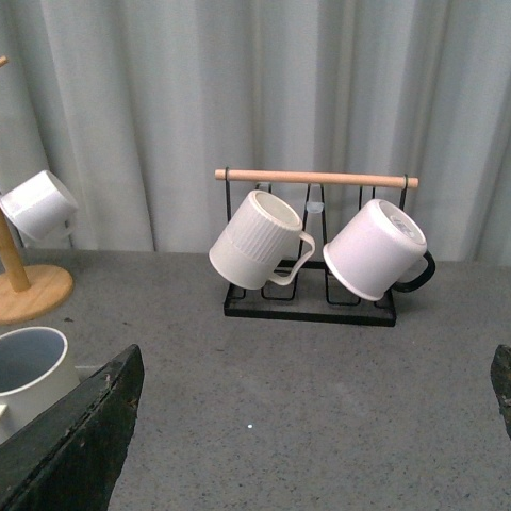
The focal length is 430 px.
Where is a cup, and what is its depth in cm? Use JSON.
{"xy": [263, 231], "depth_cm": 47.6}
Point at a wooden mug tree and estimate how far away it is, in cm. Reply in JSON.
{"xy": [23, 293], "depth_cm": 59.1}
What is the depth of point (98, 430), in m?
0.078
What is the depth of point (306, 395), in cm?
44.7
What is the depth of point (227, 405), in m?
0.436
